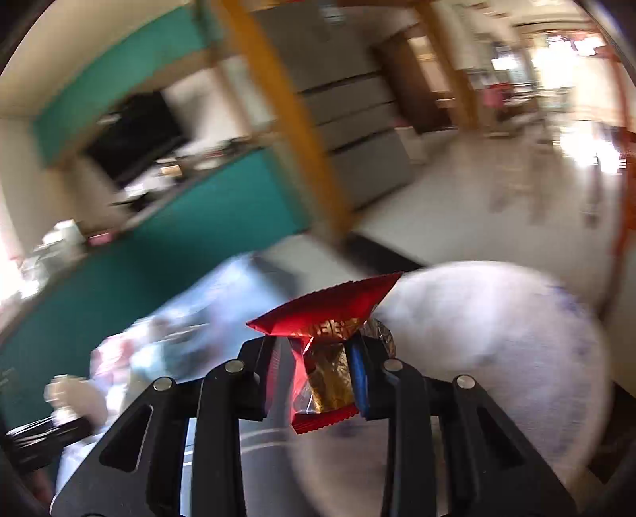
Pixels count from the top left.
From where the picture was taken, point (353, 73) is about 4.9 feet away.
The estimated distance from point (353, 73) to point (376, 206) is 3.6 feet.
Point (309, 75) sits 4.6 feet from the camera.
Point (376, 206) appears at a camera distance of 6.0 feet.
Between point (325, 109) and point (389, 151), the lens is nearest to point (325, 109).
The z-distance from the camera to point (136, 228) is 4.9 feet.
